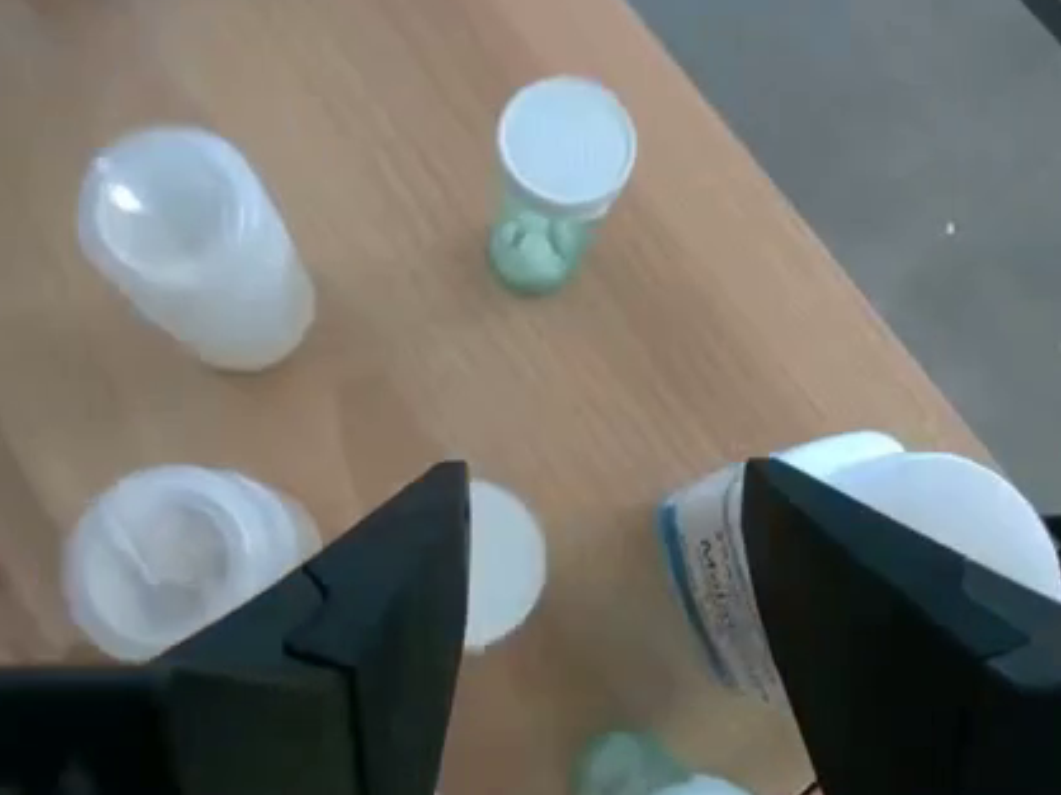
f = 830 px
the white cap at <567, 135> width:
26mm
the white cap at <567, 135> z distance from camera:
154mm
